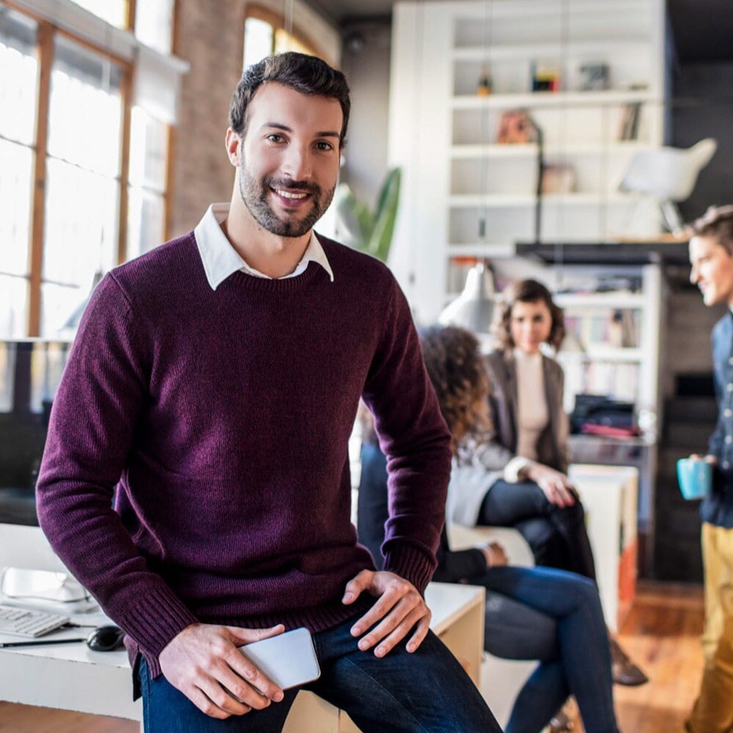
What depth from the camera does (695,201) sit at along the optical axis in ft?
29.5

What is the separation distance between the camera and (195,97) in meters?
6.88

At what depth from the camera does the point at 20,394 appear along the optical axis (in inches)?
80.9

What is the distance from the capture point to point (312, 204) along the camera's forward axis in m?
1.45

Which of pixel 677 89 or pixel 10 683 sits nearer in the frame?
pixel 10 683

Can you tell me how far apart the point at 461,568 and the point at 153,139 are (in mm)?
4825

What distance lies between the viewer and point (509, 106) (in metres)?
8.27

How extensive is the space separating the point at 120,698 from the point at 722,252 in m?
2.38

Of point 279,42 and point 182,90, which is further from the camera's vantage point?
point 279,42

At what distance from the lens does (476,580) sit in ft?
8.48

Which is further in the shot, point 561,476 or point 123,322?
point 561,476

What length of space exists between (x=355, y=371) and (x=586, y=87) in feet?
23.6

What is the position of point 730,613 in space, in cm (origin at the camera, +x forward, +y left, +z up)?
(316, -112, -76)

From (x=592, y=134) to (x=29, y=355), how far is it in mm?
6965

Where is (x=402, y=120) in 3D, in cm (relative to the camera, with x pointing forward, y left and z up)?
(841, -29, 202)

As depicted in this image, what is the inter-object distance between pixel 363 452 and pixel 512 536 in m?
1.08

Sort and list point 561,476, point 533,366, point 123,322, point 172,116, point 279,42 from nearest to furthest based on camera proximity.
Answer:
point 123,322 → point 561,476 → point 533,366 → point 172,116 → point 279,42

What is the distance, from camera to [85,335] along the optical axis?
1.35 meters

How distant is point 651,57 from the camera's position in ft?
25.7

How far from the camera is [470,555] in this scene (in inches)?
97.4

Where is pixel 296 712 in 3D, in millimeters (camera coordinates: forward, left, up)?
(1471, 101, -497)

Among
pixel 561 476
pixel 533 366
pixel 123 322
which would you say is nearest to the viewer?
pixel 123 322

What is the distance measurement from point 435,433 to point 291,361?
35 cm
